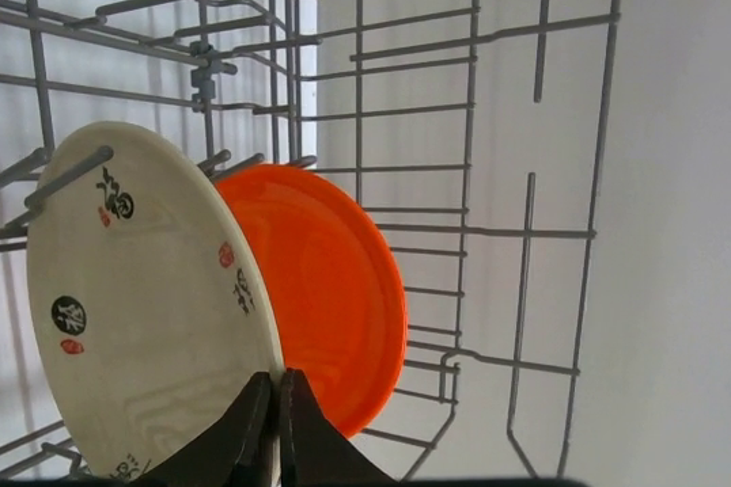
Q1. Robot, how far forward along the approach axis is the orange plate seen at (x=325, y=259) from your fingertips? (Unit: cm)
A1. 10.6 centimetres

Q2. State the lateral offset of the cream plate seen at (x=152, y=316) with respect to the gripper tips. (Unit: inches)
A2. left by 1.7 inches

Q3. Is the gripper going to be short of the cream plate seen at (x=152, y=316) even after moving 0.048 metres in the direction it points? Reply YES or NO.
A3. NO

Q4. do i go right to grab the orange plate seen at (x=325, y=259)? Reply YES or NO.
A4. YES

